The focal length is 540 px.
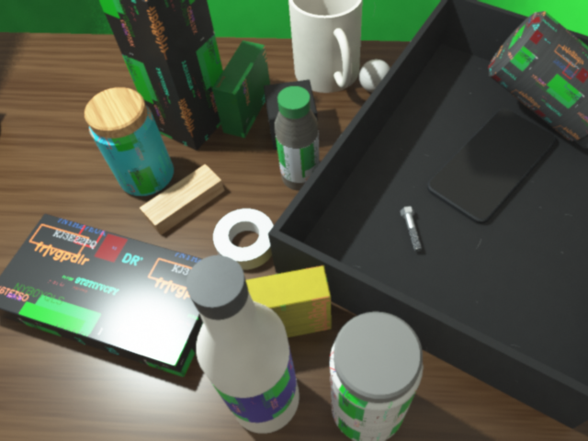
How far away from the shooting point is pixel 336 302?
517 millimetres

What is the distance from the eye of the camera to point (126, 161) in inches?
21.63

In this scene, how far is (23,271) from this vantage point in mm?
527

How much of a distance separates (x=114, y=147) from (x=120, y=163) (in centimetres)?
2.4

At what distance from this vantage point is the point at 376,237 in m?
0.554

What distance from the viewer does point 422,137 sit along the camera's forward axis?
623 millimetres

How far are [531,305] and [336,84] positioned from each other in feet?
1.130

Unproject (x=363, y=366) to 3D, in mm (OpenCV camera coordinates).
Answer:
(45, 93, 344)

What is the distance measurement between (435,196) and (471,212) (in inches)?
1.72

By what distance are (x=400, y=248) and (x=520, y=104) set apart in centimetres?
25.7

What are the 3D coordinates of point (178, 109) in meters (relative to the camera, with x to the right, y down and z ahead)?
(-0.122, -0.118, 0.585)

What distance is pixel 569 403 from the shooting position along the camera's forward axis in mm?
412

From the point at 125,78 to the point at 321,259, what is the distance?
40.7 cm

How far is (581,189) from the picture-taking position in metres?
0.569

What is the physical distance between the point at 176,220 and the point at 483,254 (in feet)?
1.048

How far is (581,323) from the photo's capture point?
489 mm

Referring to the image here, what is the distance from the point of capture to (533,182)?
57.8 cm

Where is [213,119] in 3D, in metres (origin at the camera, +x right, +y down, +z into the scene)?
(-0.093, -0.117, 0.638)
